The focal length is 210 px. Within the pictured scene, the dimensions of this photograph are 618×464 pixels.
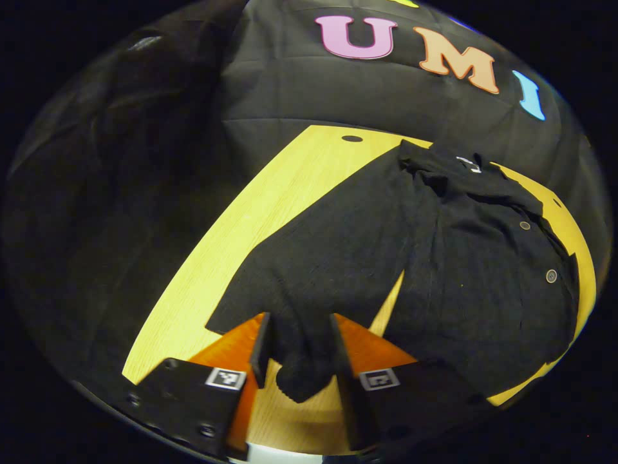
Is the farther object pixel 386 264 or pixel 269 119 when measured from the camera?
pixel 269 119

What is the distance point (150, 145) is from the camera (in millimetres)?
342

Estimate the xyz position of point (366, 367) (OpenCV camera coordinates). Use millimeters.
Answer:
(26, 67, 69)

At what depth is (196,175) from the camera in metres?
0.578

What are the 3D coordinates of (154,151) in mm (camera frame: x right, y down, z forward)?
(-382, -229, 361)

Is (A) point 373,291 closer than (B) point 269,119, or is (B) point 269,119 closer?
(A) point 373,291

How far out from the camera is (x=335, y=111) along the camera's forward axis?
2.074 ft

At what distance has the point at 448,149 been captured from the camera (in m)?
0.378

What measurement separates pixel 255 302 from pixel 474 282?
7.29 inches

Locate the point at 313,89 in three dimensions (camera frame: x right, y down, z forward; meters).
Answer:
(0.023, -0.599, 0.585)

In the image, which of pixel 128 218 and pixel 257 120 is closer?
pixel 128 218

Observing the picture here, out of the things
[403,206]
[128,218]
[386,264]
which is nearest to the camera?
[386,264]

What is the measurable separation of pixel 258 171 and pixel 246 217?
73.4 cm

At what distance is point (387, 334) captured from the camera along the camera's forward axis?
10.9 cm

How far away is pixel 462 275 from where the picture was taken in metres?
0.140

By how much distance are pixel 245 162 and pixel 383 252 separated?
0.825 metres

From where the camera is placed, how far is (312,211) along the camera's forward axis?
0.198 meters

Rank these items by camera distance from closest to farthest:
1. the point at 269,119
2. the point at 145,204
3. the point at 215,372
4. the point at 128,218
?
the point at 215,372 < the point at 128,218 < the point at 145,204 < the point at 269,119

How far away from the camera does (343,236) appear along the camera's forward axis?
17.7 centimetres

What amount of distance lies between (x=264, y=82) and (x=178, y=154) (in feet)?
1.513

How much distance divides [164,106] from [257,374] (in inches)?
24.79

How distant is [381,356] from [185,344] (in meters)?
0.123

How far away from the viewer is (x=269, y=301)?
129 millimetres
